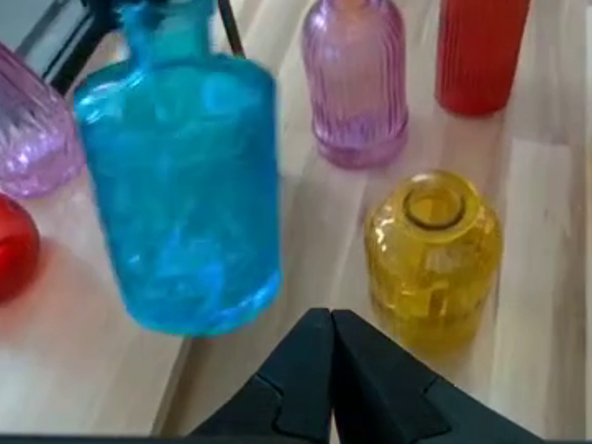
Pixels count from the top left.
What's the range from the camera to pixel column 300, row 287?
31.6 cm.

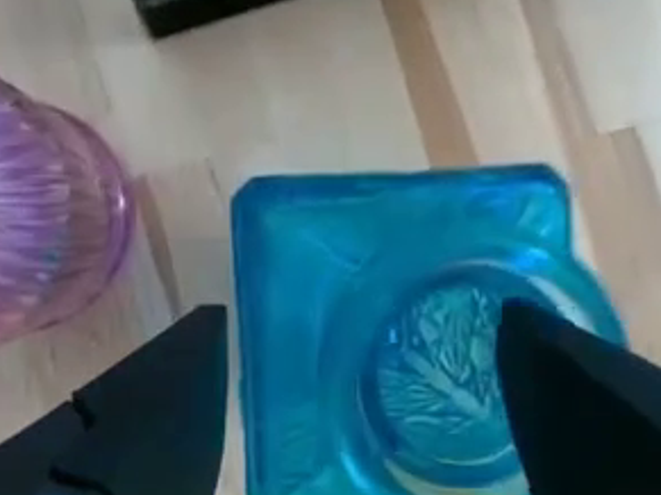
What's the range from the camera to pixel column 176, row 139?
22.3 cm.

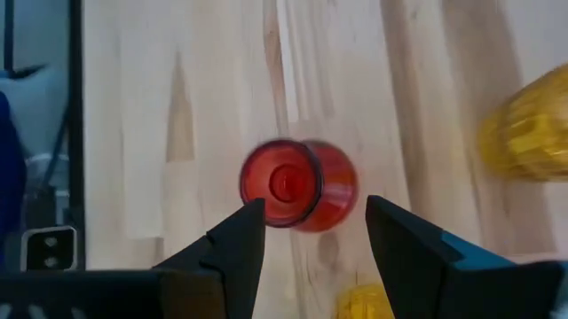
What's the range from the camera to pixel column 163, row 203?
27.4 cm.

